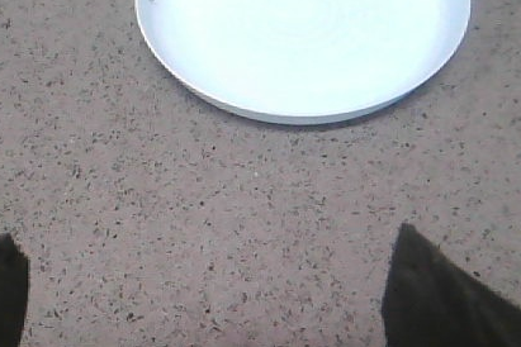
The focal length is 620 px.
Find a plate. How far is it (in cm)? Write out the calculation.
Pixel: (303, 0)
Endpoints: (135, 6), (469, 6)
Span in the image = 469 - 135 = 334 px
Real span ~ 18.2 cm
Distance from the camera = focal length * real span / span in the image = 620 * 18.2 / 334 = 33.8 cm
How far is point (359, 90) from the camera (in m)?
0.328
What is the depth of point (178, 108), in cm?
33.1
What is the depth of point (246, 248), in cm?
28.2
